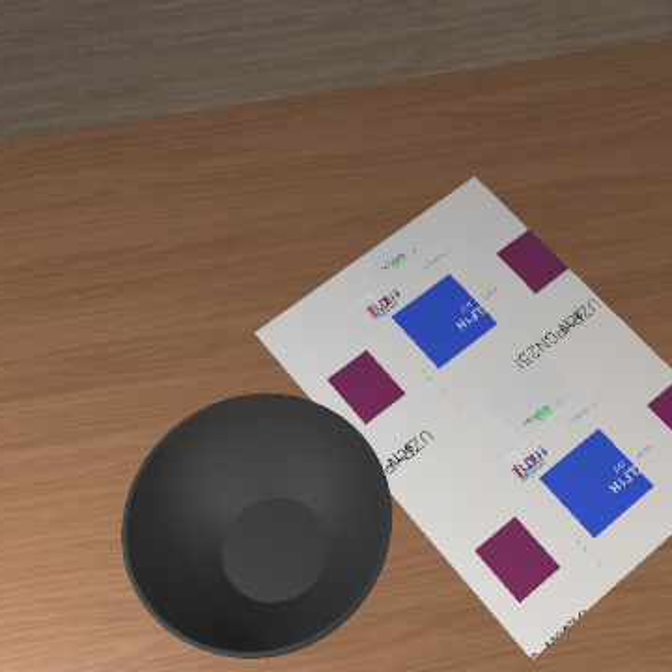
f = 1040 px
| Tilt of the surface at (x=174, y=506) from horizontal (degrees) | 58 |
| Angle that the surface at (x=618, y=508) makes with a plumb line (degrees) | 90 |
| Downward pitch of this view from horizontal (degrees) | 64 |
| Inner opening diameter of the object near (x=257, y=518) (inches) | 6.0 |
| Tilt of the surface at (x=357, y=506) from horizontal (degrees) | 54 |
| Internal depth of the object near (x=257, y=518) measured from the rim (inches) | 2.9 |
